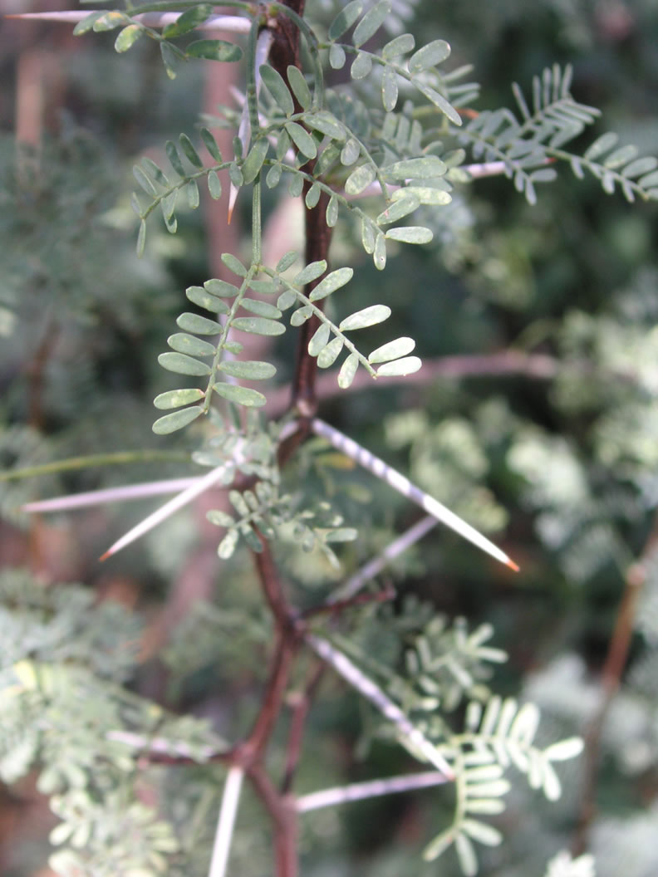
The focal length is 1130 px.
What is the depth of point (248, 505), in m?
0.174
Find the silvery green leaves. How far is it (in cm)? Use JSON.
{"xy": [218, 346], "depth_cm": 15.4}
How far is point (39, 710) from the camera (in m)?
0.207
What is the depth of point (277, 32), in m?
0.156
